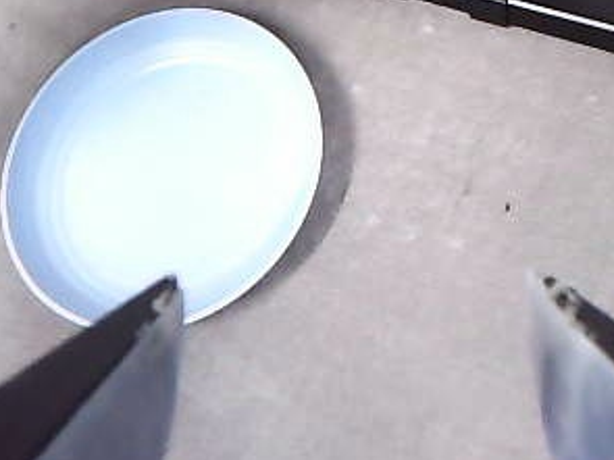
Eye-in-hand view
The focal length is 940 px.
closer to viewer pixel (490, 369) vs pixel (538, 319):
Pixel (538, 319).
camera range to pixel (431, 431):
0.48 m.
depth of pixel (150, 7):
0.62 m.
pixel (485, 257) camera depth:
0.50 m.
